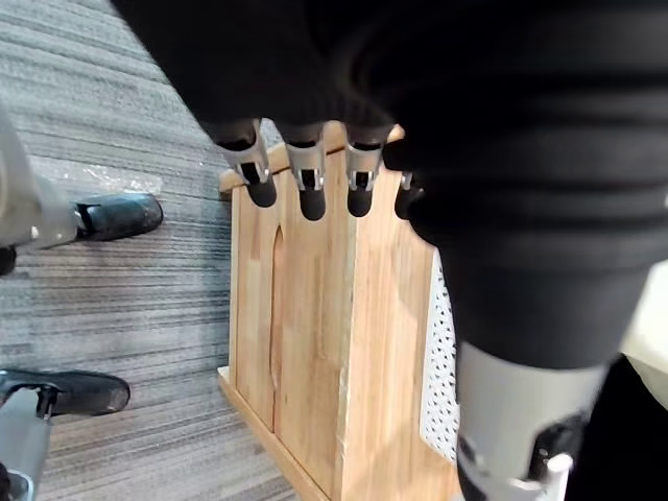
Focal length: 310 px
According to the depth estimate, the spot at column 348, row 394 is 29 centimetres from the camera.
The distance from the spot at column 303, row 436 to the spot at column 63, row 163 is 53 centimetres.
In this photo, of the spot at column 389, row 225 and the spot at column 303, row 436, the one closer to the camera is the spot at column 389, row 225.
